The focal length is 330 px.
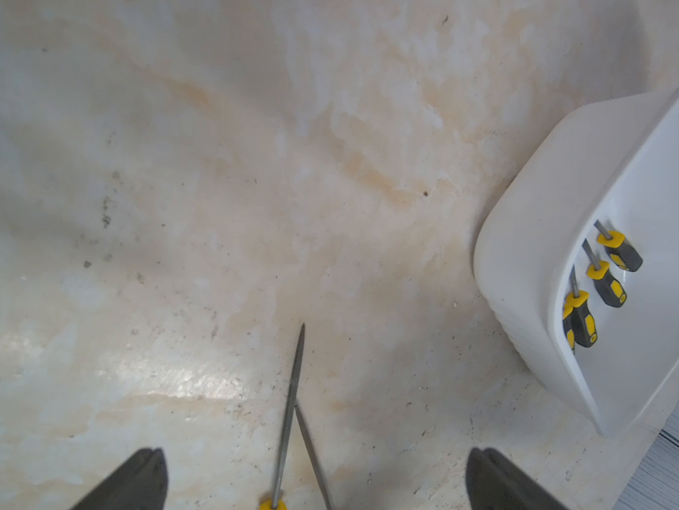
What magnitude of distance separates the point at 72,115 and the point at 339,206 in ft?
0.38

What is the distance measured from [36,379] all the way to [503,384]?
33.2 centimetres

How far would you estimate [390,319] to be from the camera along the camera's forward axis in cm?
21.1

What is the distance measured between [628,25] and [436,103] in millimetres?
172

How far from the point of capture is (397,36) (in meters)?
0.16

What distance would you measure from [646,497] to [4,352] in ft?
3.01

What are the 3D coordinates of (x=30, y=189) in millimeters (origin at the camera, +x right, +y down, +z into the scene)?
(-108, -22, 103)

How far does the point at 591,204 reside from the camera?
6.60 inches

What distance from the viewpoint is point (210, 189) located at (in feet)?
0.44

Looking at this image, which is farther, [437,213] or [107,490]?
[437,213]

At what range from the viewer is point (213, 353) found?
0.15 meters

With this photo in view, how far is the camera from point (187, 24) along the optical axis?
0.12m

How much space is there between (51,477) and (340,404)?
153 mm

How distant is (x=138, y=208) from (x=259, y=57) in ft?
0.25

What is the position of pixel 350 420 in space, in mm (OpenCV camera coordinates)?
(6, 104, 217)

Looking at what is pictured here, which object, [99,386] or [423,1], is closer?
[99,386]

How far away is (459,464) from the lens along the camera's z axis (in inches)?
12.04

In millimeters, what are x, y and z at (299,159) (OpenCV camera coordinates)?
(-19, -41, 152)

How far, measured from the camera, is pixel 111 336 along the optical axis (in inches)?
5.04

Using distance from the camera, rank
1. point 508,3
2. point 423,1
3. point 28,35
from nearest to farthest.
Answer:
point 28,35 → point 423,1 → point 508,3

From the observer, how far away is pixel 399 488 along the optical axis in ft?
0.88

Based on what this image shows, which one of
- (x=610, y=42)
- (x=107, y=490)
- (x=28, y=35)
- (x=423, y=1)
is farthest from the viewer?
(x=610, y=42)

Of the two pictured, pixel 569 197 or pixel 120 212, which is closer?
pixel 120 212
